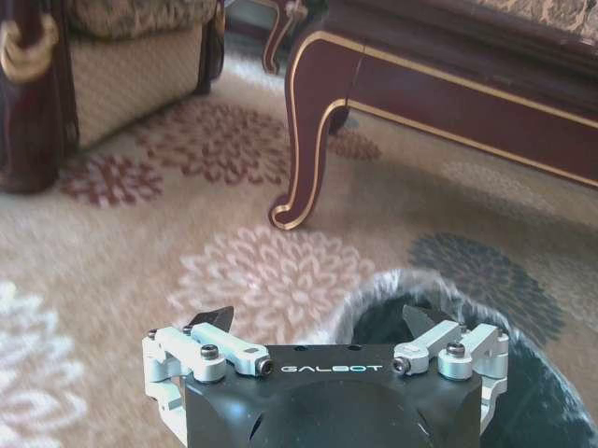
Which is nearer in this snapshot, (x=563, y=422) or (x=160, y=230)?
(x=563, y=422)

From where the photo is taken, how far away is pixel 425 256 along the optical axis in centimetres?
89.3

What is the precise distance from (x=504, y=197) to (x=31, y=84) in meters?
1.431

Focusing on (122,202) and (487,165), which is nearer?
(122,202)

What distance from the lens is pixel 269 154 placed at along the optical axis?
1114mm

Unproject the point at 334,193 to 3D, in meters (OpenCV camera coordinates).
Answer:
(0.092, -0.100, 1.023)

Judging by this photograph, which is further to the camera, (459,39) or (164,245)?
(164,245)

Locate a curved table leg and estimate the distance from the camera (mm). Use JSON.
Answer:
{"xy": [304, 140], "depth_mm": 708}

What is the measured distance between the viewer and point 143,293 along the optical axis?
58.9cm

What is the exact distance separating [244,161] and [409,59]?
56.1cm

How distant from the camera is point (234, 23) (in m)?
2.342

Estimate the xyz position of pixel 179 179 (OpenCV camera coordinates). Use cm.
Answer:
(-29.0, -12.0, 88.1)

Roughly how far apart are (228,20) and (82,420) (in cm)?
248.5

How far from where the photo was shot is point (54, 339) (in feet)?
1.616

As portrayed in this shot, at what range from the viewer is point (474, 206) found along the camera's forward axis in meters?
1.226

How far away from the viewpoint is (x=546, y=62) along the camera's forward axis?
0.547 meters

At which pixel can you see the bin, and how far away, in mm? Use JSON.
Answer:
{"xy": [541, 391], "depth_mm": 320}

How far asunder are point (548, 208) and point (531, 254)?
458 millimetres

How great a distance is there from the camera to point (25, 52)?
564 millimetres
